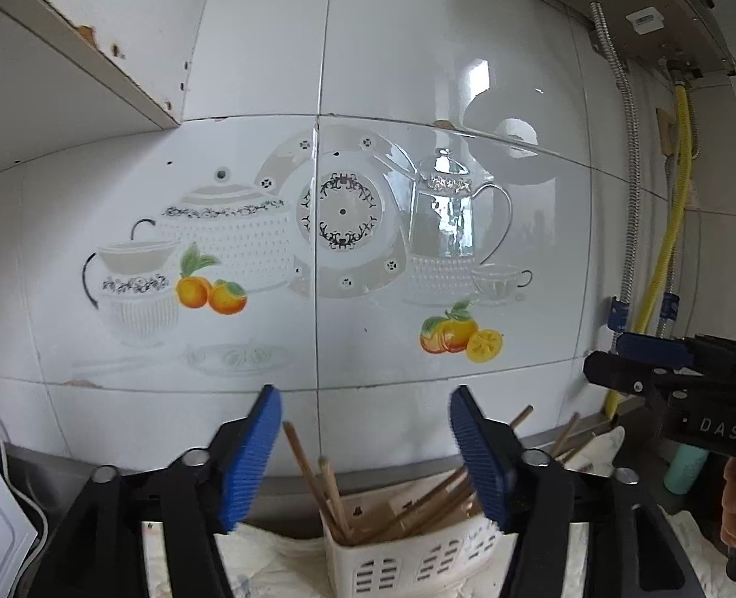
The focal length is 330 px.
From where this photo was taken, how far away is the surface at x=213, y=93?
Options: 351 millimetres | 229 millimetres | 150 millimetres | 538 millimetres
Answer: 229 millimetres
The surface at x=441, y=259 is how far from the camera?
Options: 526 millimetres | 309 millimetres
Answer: 309 millimetres
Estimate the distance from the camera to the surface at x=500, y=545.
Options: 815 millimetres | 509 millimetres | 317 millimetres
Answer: 317 millimetres
